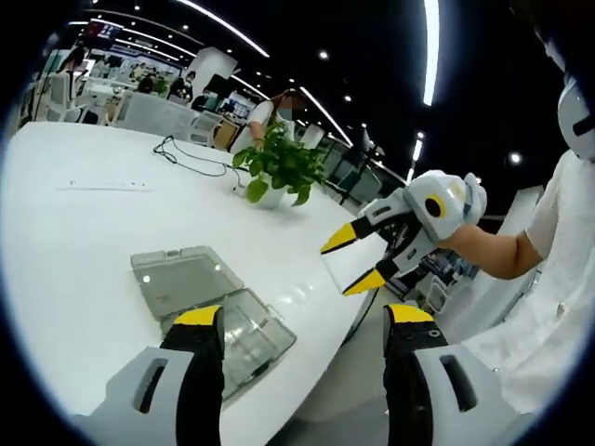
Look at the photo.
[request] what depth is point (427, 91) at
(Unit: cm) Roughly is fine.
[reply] 169 centimetres from the camera.
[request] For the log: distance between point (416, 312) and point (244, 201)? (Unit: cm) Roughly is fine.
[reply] roughly 69 centimetres
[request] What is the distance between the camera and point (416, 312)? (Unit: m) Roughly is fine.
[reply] Maybe 0.08 metres.
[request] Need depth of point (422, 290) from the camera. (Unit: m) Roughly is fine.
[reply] Point (422, 290) sits about 2.19 metres away.
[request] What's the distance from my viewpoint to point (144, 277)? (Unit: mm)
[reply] 202 millimetres, roughly.
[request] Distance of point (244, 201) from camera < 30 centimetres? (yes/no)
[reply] no
